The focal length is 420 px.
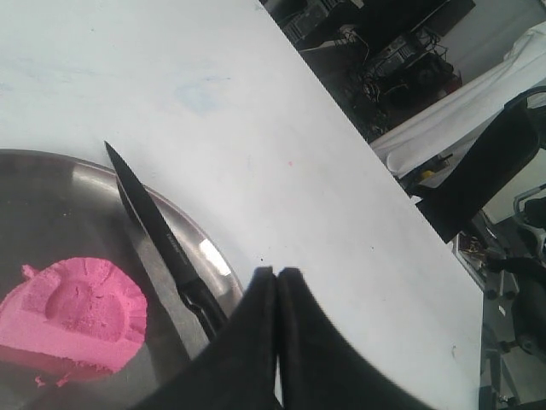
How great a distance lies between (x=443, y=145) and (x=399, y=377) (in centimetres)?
211.5

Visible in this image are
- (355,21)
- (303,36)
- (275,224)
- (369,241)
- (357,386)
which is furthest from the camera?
(355,21)

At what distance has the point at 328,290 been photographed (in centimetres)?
40.9

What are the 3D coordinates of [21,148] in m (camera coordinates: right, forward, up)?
(-0.159, 0.269, 0.024)

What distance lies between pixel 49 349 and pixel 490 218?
4263mm

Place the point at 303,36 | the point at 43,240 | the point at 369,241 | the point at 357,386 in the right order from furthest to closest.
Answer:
the point at 303,36 → the point at 369,241 → the point at 43,240 → the point at 357,386

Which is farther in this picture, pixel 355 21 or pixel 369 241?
pixel 355 21

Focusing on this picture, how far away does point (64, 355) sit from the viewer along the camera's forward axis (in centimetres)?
21.7

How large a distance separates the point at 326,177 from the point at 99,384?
14.53 inches

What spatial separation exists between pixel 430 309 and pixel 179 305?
0.365 metres

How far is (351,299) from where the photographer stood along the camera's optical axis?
1.398 ft

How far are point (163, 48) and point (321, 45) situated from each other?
2847 millimetres

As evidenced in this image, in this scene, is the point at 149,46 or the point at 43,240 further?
the point at 149,46

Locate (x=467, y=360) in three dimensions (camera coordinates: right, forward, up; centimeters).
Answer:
(24.0, 52.0, -21.4)

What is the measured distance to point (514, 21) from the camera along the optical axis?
4.191 metres

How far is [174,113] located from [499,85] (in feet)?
6.997

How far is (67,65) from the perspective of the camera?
336 millimetres

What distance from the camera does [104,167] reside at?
0.941 feet

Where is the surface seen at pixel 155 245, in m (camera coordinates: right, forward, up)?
(-0.078, 0.281, -0.040)

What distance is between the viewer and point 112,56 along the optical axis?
0.378 meters

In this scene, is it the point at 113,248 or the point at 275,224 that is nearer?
the point at 113,248

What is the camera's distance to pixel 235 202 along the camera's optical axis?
385mm

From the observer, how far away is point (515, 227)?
370.9 centimetres
